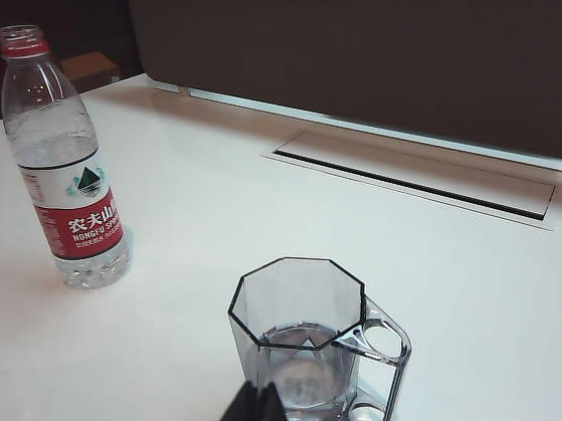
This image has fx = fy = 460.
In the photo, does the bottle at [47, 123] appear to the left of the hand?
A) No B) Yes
B
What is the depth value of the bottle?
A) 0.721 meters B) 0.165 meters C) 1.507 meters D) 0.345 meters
D
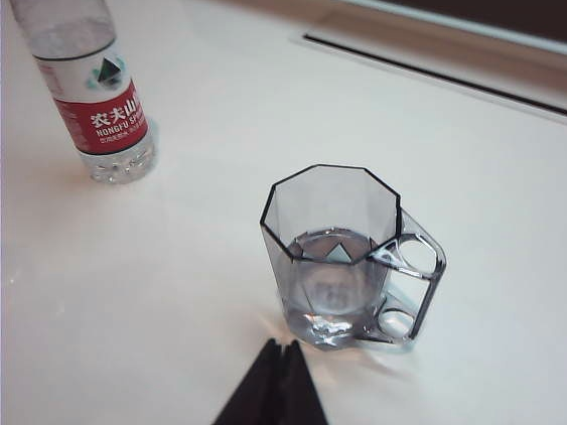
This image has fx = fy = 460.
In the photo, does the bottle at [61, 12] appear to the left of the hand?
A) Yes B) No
A
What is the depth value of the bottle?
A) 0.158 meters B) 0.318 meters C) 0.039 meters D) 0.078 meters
B
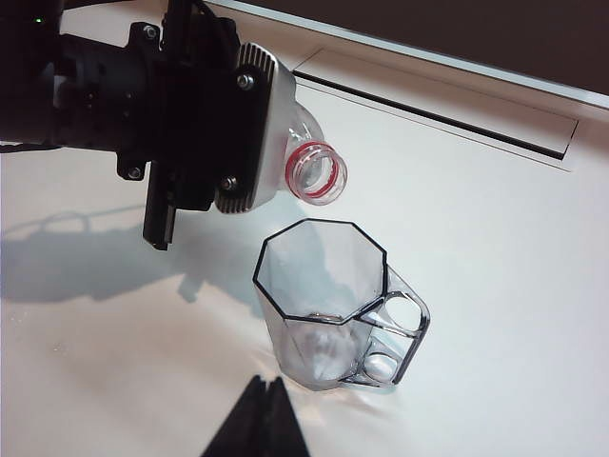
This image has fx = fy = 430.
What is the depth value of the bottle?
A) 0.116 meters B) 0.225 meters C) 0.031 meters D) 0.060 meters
B
